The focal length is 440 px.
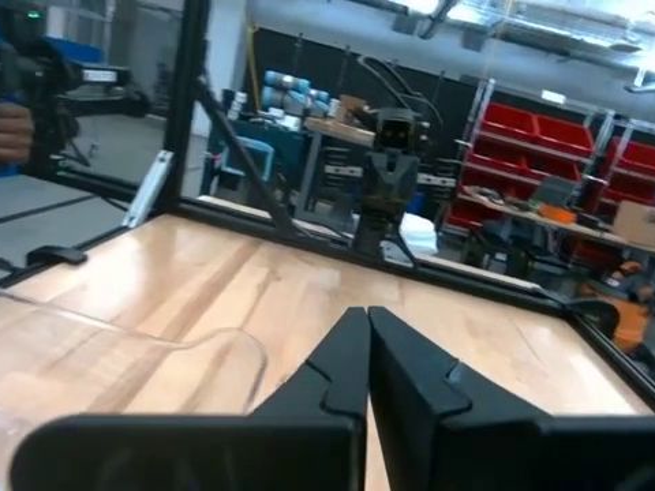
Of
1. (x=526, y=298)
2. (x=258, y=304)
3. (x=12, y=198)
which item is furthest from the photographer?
(x=12, y=198)

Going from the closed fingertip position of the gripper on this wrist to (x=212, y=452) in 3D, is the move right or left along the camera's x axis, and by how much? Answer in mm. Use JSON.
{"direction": "left", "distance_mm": 19}

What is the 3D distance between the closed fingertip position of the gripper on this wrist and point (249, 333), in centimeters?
37.5

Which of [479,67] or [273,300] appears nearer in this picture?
[273,300]

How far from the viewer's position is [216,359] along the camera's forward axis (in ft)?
1.342

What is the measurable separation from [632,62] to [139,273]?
5156 millimetres

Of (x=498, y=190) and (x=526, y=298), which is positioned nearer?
(x=526, y=298)

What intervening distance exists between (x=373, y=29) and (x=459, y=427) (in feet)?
15.807

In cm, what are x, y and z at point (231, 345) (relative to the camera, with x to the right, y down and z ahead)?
(-9.5, 9.9, 43.5)

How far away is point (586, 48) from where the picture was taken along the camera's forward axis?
423.2cm

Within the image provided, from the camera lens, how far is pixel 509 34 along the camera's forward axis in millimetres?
4289

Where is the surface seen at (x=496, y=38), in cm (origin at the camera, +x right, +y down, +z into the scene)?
(164.6, -202.0, 431.6)

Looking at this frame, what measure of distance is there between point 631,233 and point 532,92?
6.826ft

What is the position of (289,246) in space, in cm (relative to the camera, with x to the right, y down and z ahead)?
(-6.5, 0.1, 76.8)

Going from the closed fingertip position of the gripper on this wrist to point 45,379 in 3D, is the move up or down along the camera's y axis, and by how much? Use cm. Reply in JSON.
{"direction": "down", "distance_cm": 8.3}

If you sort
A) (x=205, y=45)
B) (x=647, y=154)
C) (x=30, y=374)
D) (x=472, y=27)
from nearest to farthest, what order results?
1. (x=30, y=374)
2. (x=205, y=45)
3. (x=647, y=154)
4. (x=472, y=27)

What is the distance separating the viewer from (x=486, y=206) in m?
3.414

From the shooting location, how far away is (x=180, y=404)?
13.46 inches

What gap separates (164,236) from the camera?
668mm

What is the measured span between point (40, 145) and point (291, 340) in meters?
0.620

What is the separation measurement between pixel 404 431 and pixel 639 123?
5.121 metres

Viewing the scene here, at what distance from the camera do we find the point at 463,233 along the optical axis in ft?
11.500

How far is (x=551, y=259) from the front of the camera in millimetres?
3059

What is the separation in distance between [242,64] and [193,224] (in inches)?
167.33

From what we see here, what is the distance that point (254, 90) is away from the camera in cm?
299.2

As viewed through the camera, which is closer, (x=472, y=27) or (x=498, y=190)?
(x=498, y=190)

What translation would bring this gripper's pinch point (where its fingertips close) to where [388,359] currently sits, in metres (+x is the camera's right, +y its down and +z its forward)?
(0.002, 0.002, -0.028)
